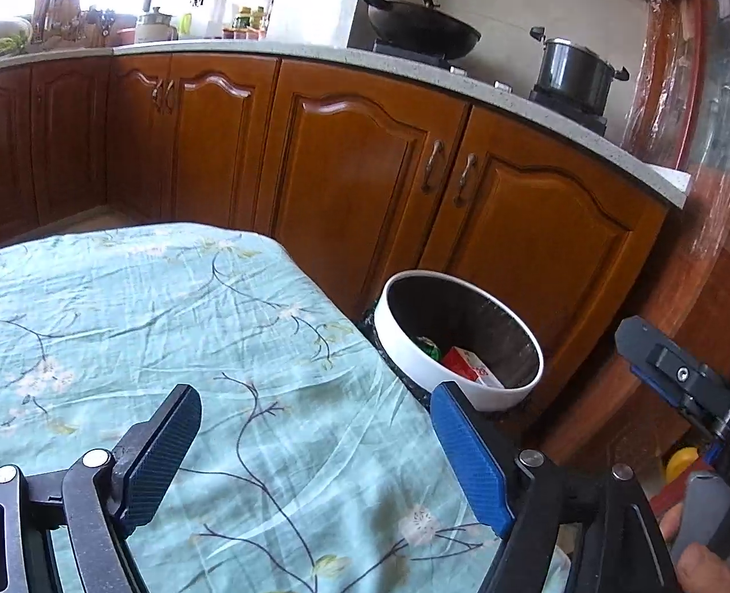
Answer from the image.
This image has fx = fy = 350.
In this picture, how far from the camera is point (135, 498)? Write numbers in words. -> Six centimetres.
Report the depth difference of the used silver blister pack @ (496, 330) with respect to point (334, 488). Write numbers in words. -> Used silver blister pack not visible.
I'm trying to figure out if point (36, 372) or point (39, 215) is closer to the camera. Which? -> Point (36, 372).
